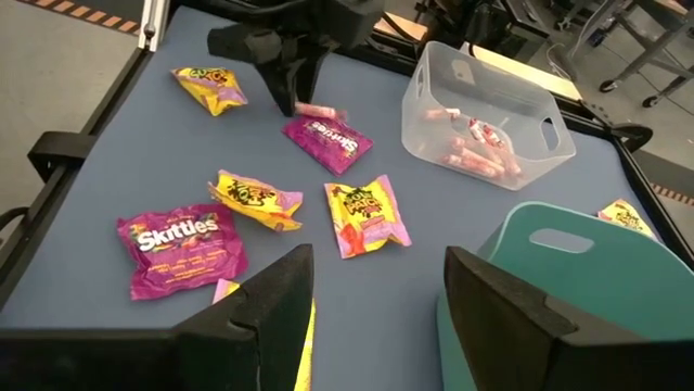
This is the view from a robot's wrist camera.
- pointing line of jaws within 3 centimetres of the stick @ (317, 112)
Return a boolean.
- False
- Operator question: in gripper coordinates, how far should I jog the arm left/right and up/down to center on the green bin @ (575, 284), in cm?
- 19.9 centimetres to the right and 13.4 centimetres down
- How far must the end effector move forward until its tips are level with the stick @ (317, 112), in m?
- 0.319 metres
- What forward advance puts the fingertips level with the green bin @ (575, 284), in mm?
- 180 millimetres
